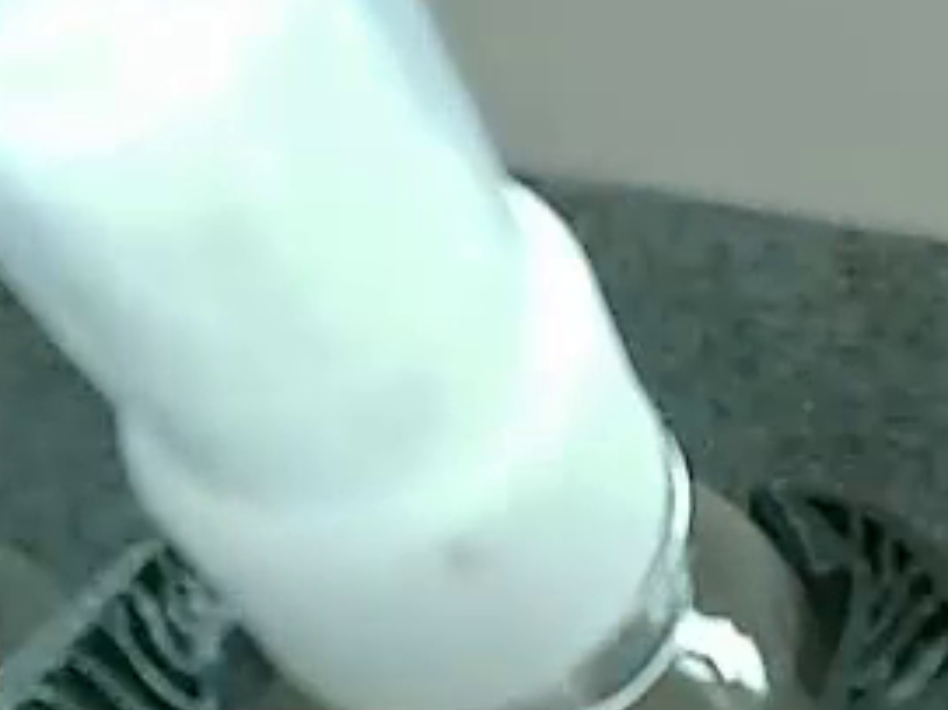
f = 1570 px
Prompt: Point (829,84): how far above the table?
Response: 1.4 inches.

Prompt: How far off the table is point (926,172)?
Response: 0.6 inches.

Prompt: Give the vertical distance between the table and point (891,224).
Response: 0.0 inches.

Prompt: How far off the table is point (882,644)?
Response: 5.6 inches.

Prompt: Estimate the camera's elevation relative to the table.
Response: 8.8 inches.

